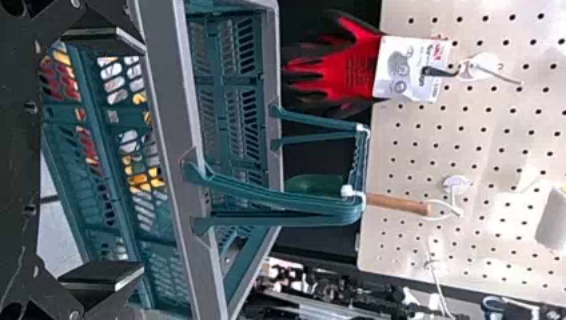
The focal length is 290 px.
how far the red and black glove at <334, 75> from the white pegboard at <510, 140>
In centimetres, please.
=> Roughly 27.1 cm
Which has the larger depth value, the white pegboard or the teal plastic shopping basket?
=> The white pegboard
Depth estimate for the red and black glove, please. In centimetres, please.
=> Roughly 38.2 cm
